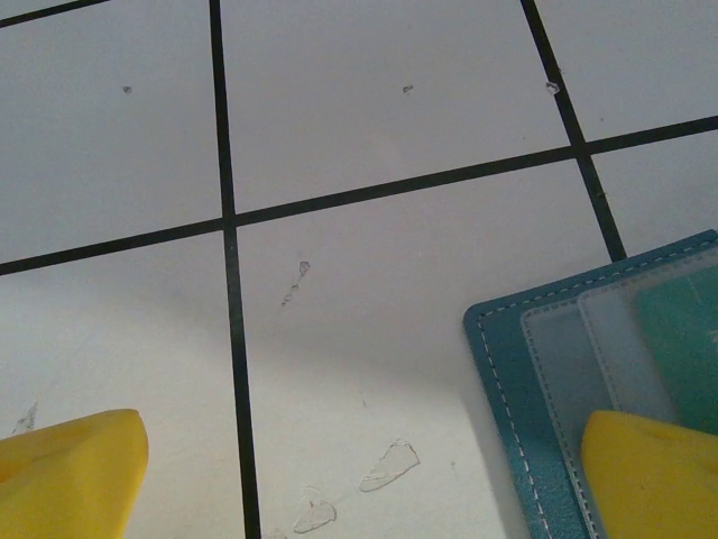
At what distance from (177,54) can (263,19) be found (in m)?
0.031

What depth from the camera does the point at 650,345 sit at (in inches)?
4.04

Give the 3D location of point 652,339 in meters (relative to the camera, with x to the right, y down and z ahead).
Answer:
(0.069, 0.016, 0.103)

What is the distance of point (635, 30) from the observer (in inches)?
5.02

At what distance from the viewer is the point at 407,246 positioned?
0.119 m

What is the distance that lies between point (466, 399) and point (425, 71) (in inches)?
3.75

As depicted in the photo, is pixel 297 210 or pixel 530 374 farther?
pixel 297 210

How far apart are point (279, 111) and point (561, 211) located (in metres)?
0.087

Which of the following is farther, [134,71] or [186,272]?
[134,71]

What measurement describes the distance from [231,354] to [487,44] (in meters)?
0.117

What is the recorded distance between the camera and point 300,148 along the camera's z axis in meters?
0.132

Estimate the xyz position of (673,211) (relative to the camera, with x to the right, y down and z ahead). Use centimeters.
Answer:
(8.0, -1.5, 11.1)

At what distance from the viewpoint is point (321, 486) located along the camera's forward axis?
10.5 cm

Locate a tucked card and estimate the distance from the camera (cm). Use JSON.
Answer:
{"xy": [684, 338], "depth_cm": 10.2}

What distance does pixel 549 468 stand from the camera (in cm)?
9.7

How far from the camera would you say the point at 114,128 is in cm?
14.4

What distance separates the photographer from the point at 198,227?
0.129m
